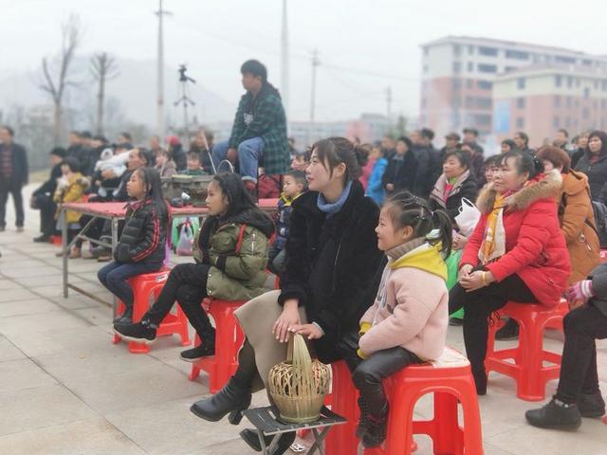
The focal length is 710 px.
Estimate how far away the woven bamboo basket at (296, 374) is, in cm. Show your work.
Edge pixels: (299, 334), (299, 424)
Physical size ≈ 37.6 cm
Size in pixels = 424 − 334 = 90 px
Depth = focal length × physical size ÷ size in pixels = 710 × 37.6 ÷ 90 = 296.6 cm
